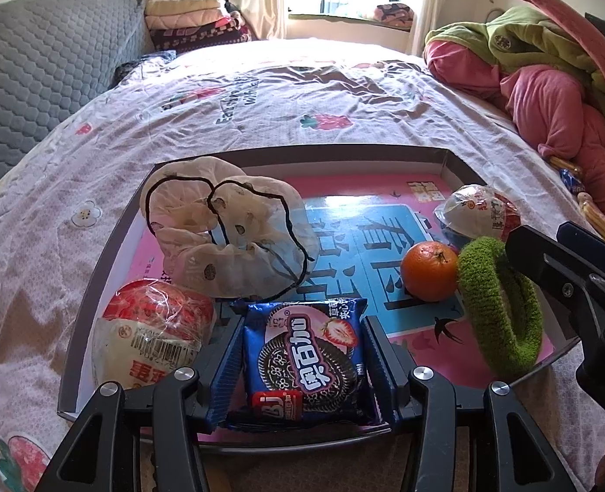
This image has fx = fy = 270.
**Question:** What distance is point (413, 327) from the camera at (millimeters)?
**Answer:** About 140 millimeters from the camera.

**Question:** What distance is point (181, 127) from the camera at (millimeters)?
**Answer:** About 328 millimeters from the camera.

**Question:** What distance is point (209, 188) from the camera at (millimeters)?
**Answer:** About 156 millimeters from the camera.

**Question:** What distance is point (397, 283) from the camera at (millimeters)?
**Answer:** About 162 millimeters from the camera.

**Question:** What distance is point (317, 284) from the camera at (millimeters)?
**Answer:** About 161 millimeters from the camera.

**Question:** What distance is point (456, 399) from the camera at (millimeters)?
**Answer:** About 63 millimeters from the camera.

